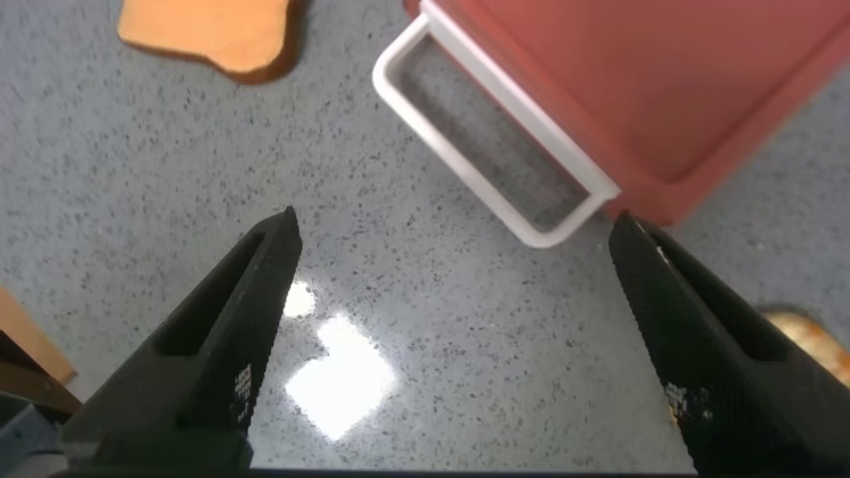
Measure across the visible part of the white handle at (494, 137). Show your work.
Real size ≈ 14.9 cm
Endpoints: (397, 37), (580, 225)
Size in the image = sqrt((580 - 397)^2 + (225 - 37)^2) = 262 px
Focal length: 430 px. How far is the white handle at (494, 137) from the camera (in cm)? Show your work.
Distance = focal length * real size / size in the image = 430 * 14.9 / 262 = 24.5 cm
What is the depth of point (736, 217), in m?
0.283
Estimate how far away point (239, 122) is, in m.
0.299
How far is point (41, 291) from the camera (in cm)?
30.8
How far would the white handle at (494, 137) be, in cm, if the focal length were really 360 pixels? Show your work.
Distance = focal length * real size / size in the image = 360 * 14.9 / 262 = 20.5 cm
